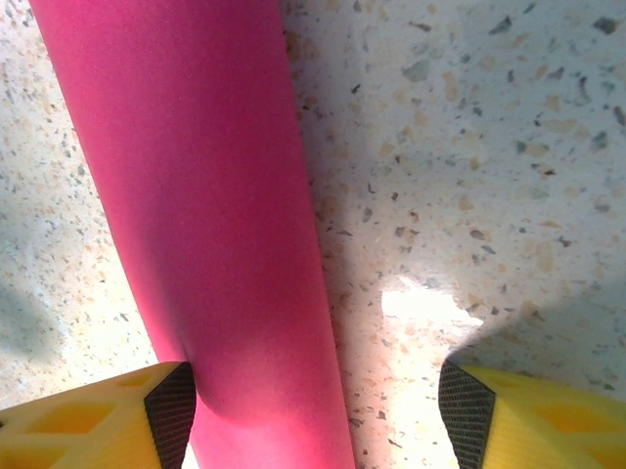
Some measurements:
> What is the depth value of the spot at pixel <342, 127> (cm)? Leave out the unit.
7.9
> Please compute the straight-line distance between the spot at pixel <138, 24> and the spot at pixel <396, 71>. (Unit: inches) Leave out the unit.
1.8
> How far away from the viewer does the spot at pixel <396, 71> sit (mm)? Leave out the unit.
70
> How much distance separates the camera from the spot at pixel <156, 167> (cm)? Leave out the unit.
7.0
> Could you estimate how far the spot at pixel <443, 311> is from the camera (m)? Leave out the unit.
0.085
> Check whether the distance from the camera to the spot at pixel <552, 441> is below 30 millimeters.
nope
